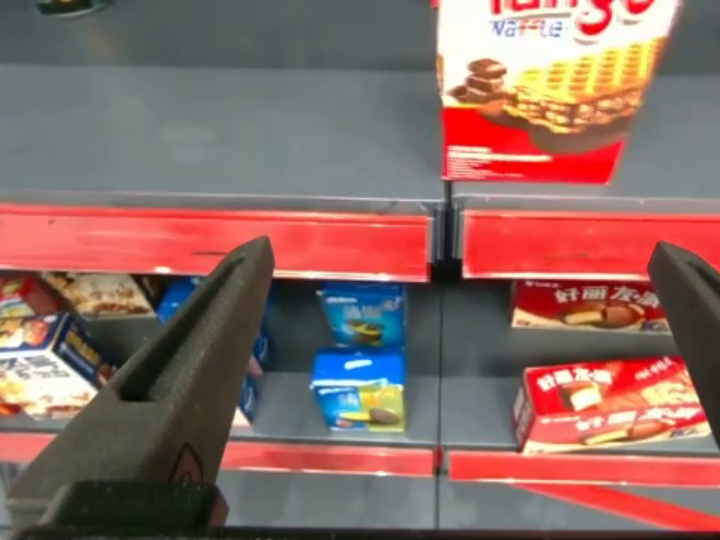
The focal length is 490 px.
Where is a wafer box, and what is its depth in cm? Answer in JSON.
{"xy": [546, 62], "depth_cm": 22.0}
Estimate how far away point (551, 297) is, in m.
0.626
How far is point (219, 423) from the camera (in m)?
0.091
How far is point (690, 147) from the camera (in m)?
0.294
